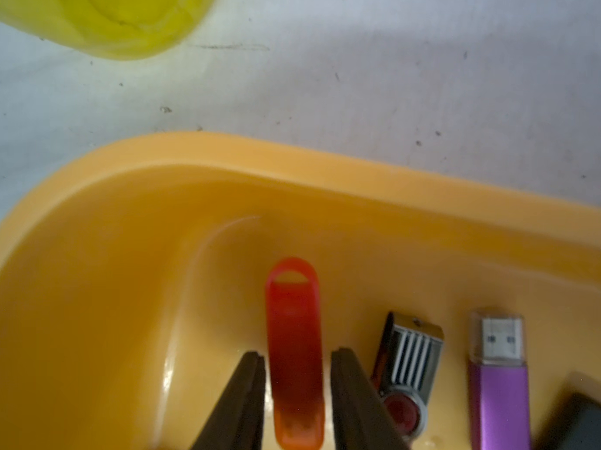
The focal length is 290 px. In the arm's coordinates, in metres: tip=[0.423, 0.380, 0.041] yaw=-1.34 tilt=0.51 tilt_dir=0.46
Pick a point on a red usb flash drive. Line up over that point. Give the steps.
Red usb flash drive: pixel (292, 305)
Going straight down, the gripper lands at: (297, 367)
Gap right in the image ≈ 0.000 m
Gap up in the image ≈ 0.021 m
Image right, in the arm's axes = (cos(yaw), sin(yaw)) = (cos(-1.34), sin(-1.34)) = (0.229, -0.973)
Image up, in the arm's axes = (-sin(yaw), cos(yaw)) = (0.973, 0.229)
Move = gap right * image right + gap up * image up = 0.000 * (0.229, -0.973) + 0.021 * (0.973, 0.229) = (0.020, 0.005) m
Goal = tip + move = (0.423, 0.380) + (0.020, 0.005) = (0.443, 0.385) m
Length of the move = sqrt(0.020^2 + 0.005^2) = 0.021 m
Already lined up (within 0.02 m)? 0.021 >= 0.02, so no
